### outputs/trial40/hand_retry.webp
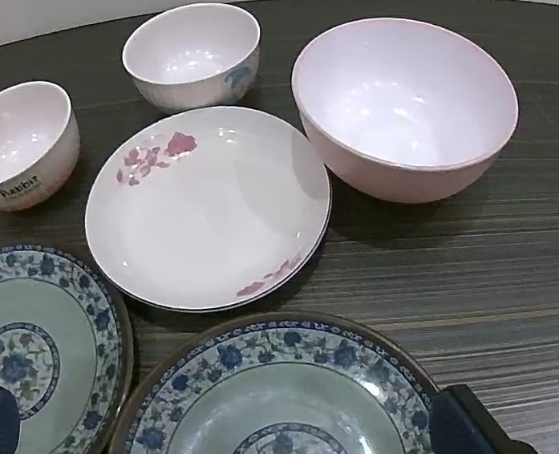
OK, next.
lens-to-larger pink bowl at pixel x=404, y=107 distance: 366 millimetres
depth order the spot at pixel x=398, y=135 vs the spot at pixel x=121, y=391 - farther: The spot at pixel x=398, y=135
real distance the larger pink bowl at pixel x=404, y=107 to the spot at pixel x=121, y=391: 284 millimetres
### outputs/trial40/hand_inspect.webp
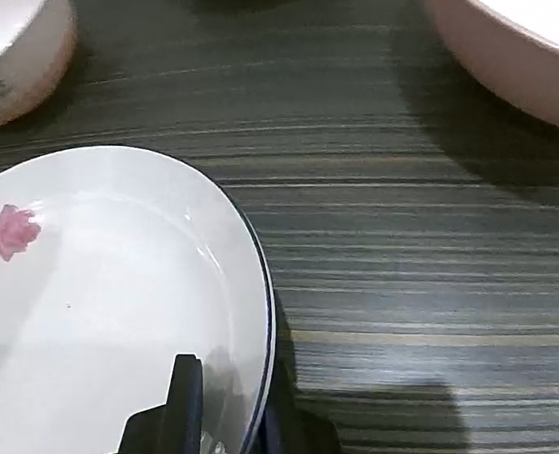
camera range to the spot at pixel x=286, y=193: 203 millimetres
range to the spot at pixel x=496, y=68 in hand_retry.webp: 304 millimetres
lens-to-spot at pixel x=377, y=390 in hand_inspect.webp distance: 164 millimetres
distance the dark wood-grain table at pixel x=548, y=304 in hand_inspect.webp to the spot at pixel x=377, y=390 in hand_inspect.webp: 73 millimetres
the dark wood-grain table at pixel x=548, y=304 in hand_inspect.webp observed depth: 166 millimetres
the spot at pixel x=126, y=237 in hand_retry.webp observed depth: 336 millimetres
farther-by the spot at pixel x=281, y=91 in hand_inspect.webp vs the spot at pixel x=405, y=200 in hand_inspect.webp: 34 millimetres
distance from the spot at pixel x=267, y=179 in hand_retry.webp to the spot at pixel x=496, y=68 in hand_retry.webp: 183 millimetres
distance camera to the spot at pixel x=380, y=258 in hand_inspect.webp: 184 millimetres
